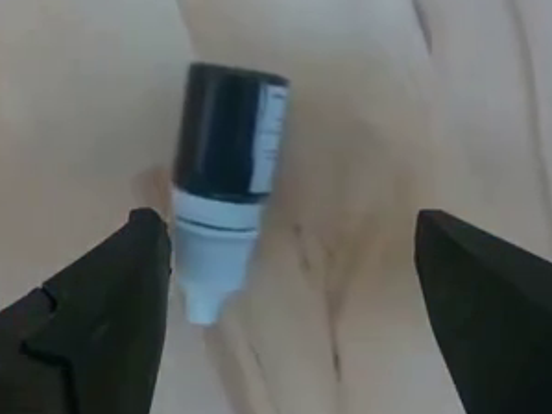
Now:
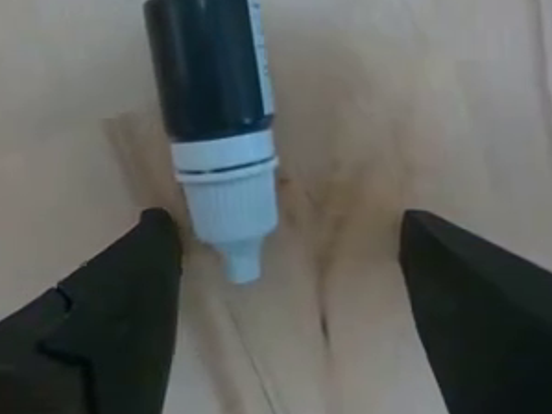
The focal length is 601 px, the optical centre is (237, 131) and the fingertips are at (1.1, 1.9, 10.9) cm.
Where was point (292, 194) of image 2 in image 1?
[305, 241]
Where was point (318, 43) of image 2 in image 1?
[332, 106]
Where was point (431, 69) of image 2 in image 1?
[432, 133]
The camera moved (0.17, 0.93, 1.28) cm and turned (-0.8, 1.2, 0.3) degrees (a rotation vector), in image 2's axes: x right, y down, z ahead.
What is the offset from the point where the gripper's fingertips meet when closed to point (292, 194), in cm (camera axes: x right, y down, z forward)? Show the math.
Same point in image 1: (305, 241)
Lens distortion: small
Without the rotation = (305, 241) rotated by (0.8, -1.2, -0.3) degrees = (293, 232)
Shift in y = 232 - 194 = 38 px
Pixels from centre = 232 - 131 = 101 px
Depth = (focal length · move down - pixels from centre · move ahead) / shift = (601 · 0.93 - 101 · 1.28) / 38 = (558.93 - 129.28) / 38 = 429.65 / 38 = 11.3 cm
Right of the camera = (x - centre x) · depth / focal length = (292 - 237) · 11.3 / 601 = 1.0 cm
Down from the camera = (y - centre y) · depth / focal length = (194 - 131) · 11.3 / 601 = 1.2 cm
From the fingertips = (right, down, depth) - fingertips = (1.0, 1.2, 11.3) - (1.1, 1.9, 10.9) = (-0.1, -0.7, 0.4) cm
Between the fingers? maybe
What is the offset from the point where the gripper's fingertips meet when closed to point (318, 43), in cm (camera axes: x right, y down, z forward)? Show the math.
Same point in image 1: (332, 106)
Lens distortion: small
Without the rotation = (332, 106) rotated by (0.8, -1.2, -0.3) degrees = (319, 97)
Shift in y = 97 - 43 = 54 px
Pixels from centre = 97 - 131 = -34 px
Depth = (focal length · move down - pixels from centre · move ahead) / shift = (601 · 0.93 - (-34) · 1.28) / 54 = (558.93 - (-43.52)) / 54 = 602.45 / 54 = 11.2 cm
Right of the camera = (x - centre x) · depth / focal length = (318 - 237) · 11.2 / 601 = 1.5 cm
Down from the camera = (y - centre y) · depth / focal length = (43 - 131) · 11.2 / 601 = -1.6 cm
From the fingertips = (right, down, depth) - fingertips = (1.5, -1.6, 11.2) - (1.1, 1.9, 10.9) = (0.4, -3.5, 0.3) cm
Between the fingers? no
